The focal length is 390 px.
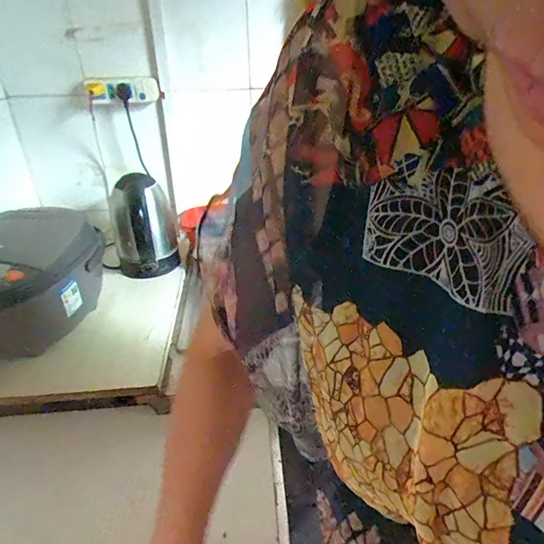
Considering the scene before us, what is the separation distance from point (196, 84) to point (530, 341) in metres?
1.087

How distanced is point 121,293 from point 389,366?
32.75 inches

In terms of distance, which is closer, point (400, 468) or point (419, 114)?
point (419, 114)

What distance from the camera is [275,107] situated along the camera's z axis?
0.705 feet

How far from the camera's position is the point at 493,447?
0.539 ft

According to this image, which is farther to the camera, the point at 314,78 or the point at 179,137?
the point at 179,137

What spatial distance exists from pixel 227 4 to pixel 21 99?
589 mm

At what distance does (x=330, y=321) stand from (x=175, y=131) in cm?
97.9

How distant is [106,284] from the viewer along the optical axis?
89.9 cm

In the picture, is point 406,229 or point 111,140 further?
point 111,140

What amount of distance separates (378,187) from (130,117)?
959mm

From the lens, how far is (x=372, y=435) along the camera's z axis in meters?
0.199

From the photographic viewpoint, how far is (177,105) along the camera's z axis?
102.7cm

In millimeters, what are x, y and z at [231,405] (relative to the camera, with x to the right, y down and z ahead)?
(-39, 126, 372)

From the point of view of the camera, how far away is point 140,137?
1044 mm

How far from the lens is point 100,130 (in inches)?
39.20

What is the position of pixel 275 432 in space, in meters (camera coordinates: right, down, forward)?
(0.006, 0.270, 0.659)

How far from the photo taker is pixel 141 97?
3.318 ft

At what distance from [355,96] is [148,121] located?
39.29 inches

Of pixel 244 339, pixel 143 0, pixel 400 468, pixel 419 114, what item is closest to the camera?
pixel 419 114

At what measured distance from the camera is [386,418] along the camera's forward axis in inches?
7.55

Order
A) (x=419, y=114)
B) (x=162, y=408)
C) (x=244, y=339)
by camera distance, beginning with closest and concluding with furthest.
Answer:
(x=419, y=114) → (x=244, y=339) → (x=162, y=408)

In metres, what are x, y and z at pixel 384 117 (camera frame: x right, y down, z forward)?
(0.050, -0.068, 0.174)
